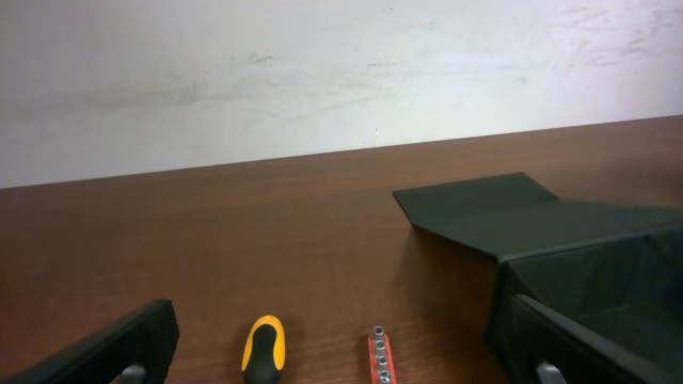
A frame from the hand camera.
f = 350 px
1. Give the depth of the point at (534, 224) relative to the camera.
Depth: 329 millimeters.
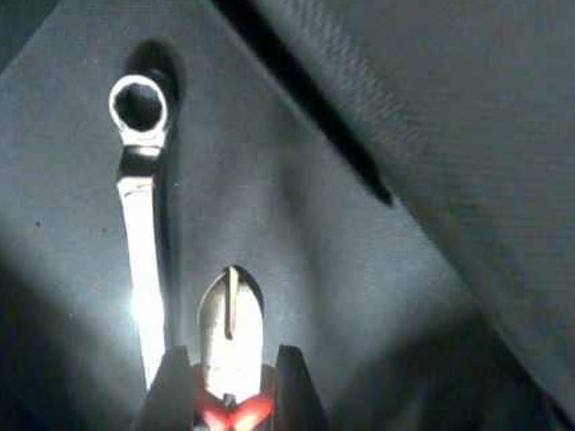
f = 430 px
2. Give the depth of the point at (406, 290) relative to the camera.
Depth: 143 millimeters.
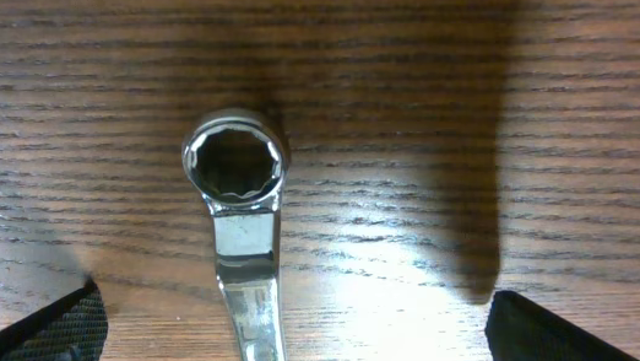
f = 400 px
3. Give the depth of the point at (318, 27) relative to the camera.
Depth: 68 millimeters.
